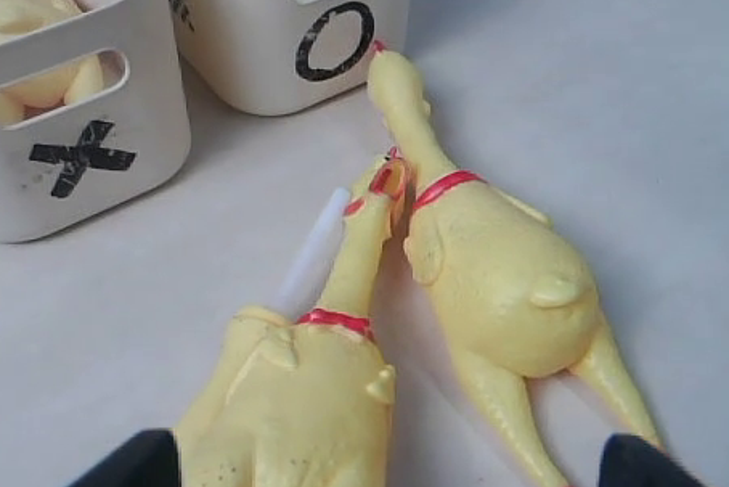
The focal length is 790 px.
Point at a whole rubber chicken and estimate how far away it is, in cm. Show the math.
Location: (513, 291)
Endpoints: (442, 326), (585, 263)
Apparent span = √((585 - 442)² + (326 - 263)²) = 156 px
True span ≈ 8.2 cm
Depth = focal length × true span / apparent span = 790 × 8.2 / 156 = 41.5 cm
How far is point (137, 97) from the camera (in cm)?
46.6
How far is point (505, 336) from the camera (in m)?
0.400
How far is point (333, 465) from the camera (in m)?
0.336
